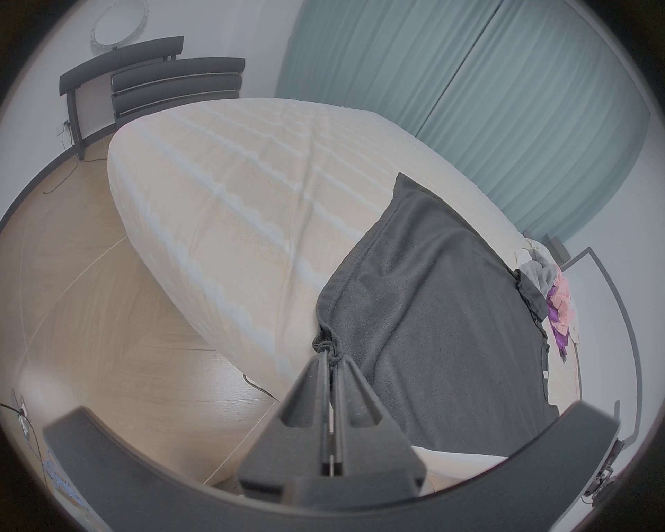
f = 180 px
estimated depth of the spot at pixel column 433, row 362 = 15cm
which nearer the spot at pixel column 261, row 145 or the spot at pixel column 285, row 186 = the spot at pixel column 285, row 186
3D distance between the spot at pixel column 485, row 352 and the spot at pixel column 463, row 327 = 6cm
deeper object, the spot at pixel column 318, row 115 vs the spot at pixel column 485, row 352 = the spot at pixel column 318, row 115
estimated depth of the spot at pixel column 392, row 280 = 18cm
the spot at pixel column 463, row 327 range from camera = 18cm
